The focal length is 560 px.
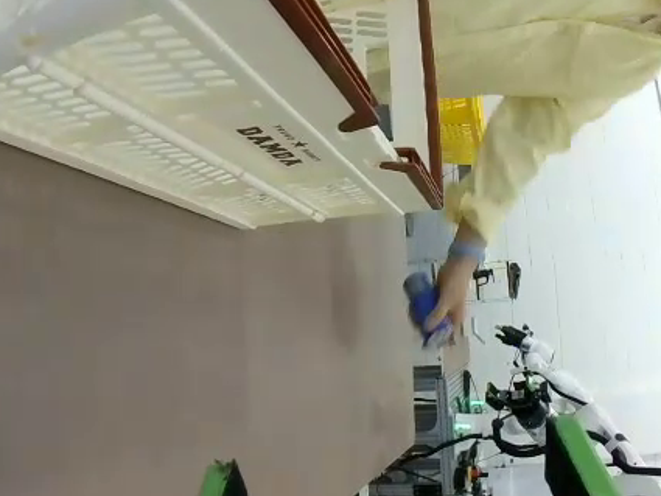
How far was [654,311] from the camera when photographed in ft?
13.581

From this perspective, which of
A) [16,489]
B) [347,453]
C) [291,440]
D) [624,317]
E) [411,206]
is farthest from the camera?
[624,317]

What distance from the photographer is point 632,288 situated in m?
4.232

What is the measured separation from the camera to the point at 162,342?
43.2 centimetres

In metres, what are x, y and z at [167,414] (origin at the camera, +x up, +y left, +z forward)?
(-0.131, 0.132, 0.425)

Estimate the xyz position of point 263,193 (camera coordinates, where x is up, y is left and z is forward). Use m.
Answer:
(0.043, 0.053, 0.444)

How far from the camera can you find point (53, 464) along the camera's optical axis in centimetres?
30.5

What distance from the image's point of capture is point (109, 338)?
375 millimetres

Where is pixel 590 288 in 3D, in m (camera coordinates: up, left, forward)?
(-0.322, -2.170, 4.375)

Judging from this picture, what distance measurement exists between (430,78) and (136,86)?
347mm

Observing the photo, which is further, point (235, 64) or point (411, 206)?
point (411, 206)

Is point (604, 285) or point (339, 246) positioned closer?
point (339, 246)

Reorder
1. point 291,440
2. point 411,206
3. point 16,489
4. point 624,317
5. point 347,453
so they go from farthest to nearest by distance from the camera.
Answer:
point 624,317 → point 347,453 → point 291,440 → point 411,206 → point 16,489

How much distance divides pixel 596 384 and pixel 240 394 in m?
4.479

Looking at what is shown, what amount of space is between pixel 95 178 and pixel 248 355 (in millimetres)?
258

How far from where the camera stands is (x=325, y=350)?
76.9 centimetres

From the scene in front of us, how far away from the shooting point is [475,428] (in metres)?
2.753

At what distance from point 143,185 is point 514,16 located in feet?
2.096

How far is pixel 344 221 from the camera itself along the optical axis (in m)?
0.899

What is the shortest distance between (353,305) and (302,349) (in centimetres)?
22.7

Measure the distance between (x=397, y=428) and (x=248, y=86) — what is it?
953 millimetres

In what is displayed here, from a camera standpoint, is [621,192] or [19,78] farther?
[621,192]

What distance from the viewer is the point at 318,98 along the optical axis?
27.2 centimetres
